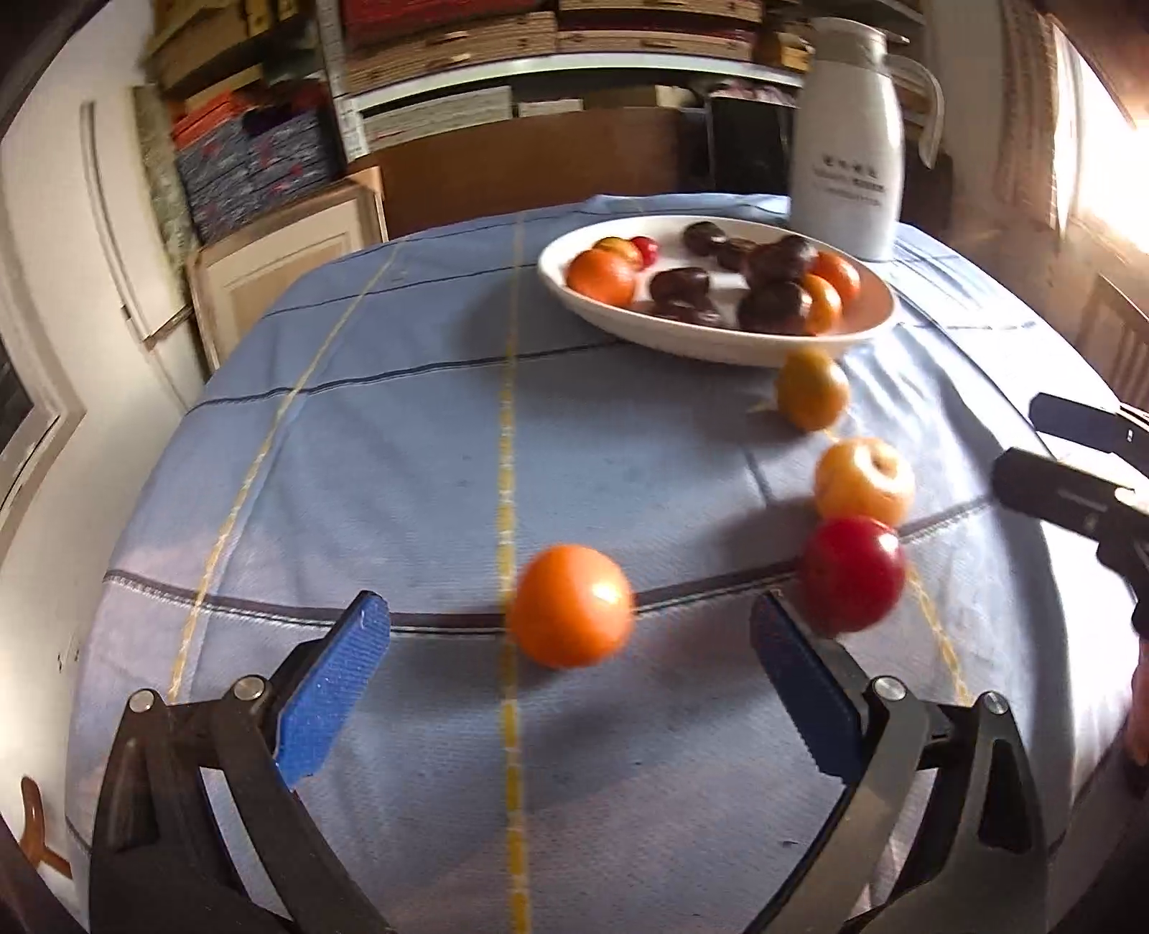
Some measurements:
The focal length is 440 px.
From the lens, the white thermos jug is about 31.1 cm away.
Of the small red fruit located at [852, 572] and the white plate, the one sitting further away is the white plate.
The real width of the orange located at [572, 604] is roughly 3.4 cm.
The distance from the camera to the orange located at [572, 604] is 11.2 cm.
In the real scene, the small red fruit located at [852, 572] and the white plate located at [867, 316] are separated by 21.7 cm, point to point.
